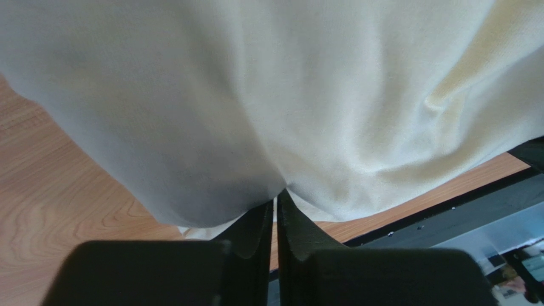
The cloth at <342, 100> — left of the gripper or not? No.
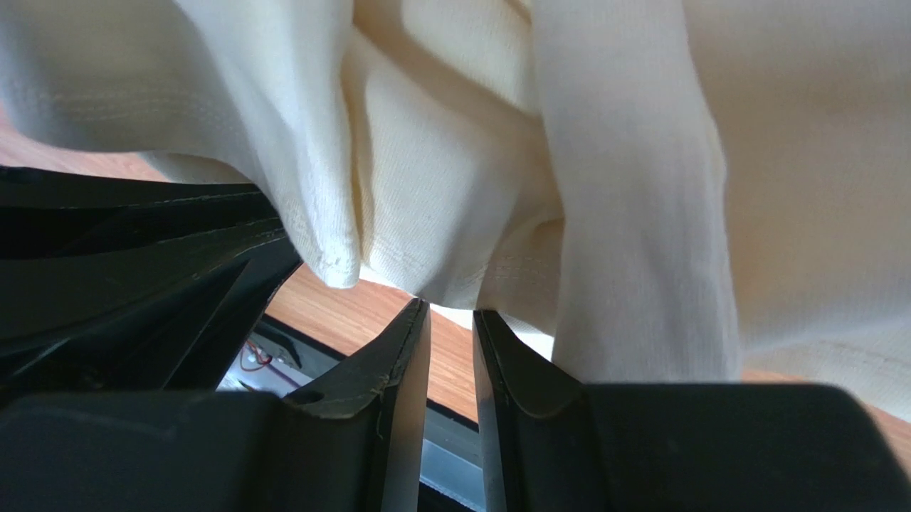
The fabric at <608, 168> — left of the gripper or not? No.
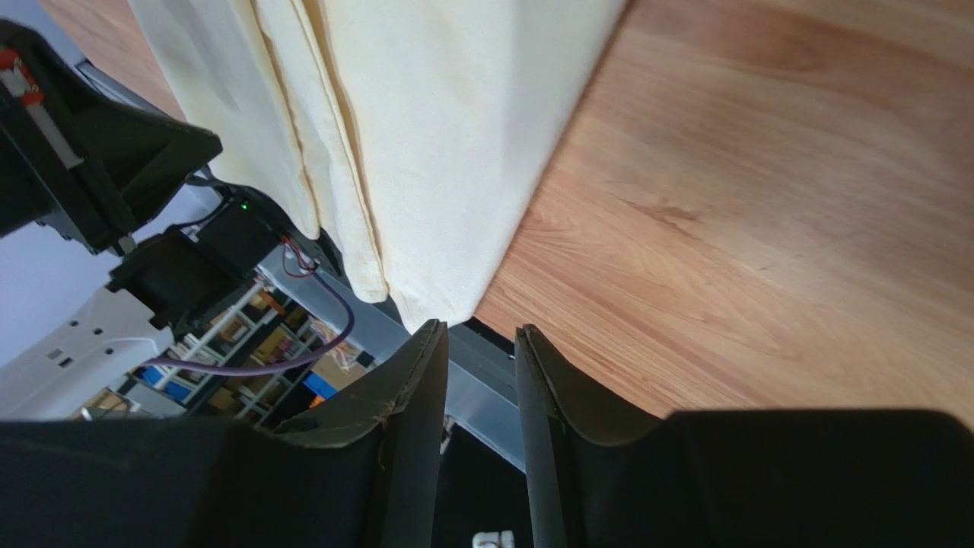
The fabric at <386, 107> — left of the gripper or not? Yes.
